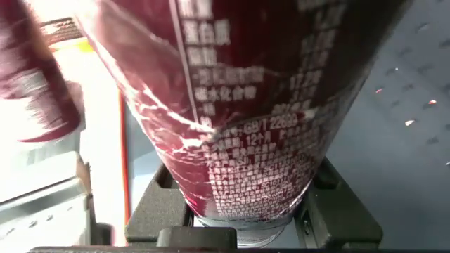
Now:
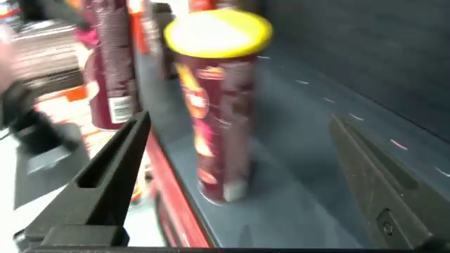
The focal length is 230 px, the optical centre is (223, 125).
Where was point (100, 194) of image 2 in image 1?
on the gripper
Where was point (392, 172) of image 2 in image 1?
on the gripper
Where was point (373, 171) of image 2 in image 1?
on the gripper
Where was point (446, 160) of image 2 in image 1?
out of view
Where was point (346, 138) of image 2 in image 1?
on the gripper
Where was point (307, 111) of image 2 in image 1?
[367, 137]
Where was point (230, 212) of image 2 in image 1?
out of view
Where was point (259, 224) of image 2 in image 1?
out of view
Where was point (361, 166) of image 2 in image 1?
on the gripper
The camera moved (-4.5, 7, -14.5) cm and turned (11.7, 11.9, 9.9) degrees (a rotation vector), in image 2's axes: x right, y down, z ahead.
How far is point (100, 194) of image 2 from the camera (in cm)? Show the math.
Match in image 1: it moves with the camera, so can't triangulate
Depth by eye ~ 7.2 cm
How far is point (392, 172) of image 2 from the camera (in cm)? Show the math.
Match in image 1: it moves with the camera, so can't triangulate
Depth by eye ~ 8.2 cm
